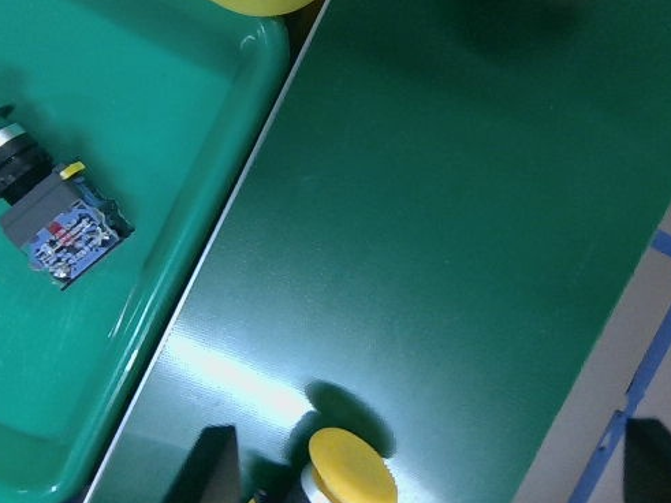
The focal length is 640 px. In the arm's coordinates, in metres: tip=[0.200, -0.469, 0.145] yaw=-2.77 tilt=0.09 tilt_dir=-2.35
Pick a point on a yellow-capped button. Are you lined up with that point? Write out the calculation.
Yellow-capped button: pixel (357, 480)
Going straight down, the gripper lands at: (395, 346)
Gap right in the picture ≈ -0.016 m
Gap up in the picture ≈ -0.044 m
Picture right, in the arm's axes = (cos(yaw), sin(yaw)) = (cos(-2.77), sin(-2.77)) = (-0.932, -0.363)
Picture up, in the arm's axes = (-sin(yaw), cos(yaw)) = (0.363, -0.932)
Move = gap right × picture right + gap up × picture up = -0.016 × (-0.932, -0.363) + (-0.044) × (0.363, -0.932) = (-0.001, 0.047) m
New position = tip + move = (0.200, -0.469) + (-0.001, 0.047) = (0.199, -0.422) m
Length of the move = √((-0.001)² + 0.047²) = 0.047 m
Lined up (within 0.02 m)? 0.047 ≥ 0.02, so no
